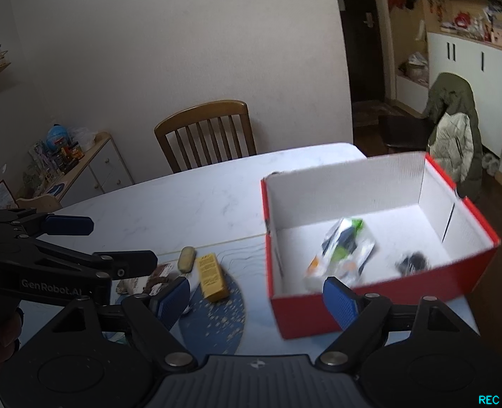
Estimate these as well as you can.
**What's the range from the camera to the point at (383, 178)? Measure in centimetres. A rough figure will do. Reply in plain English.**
About 39 centimetres from the camera.

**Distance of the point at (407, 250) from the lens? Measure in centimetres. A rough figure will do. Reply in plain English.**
The point at (407, 250) sits about 35 centimetres away.

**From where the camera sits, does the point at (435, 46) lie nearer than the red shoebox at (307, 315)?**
no

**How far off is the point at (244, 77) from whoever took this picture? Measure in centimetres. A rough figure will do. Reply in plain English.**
It's 117 centimetres away.

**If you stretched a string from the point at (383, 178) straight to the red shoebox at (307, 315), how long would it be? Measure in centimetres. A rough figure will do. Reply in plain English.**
Estimated: 26 centimetres.

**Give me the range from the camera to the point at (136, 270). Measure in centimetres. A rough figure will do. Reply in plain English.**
17 centimetres or so.

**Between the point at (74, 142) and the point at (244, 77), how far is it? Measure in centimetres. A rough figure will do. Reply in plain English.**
Roughly 91 centimetres.

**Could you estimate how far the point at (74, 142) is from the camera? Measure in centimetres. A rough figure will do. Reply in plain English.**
That's 111 centimetres.

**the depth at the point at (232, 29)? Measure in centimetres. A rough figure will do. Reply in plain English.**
102 centimetres or so.

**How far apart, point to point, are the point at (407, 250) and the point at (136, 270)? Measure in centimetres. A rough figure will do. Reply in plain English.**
Approximately 37 centimetres.

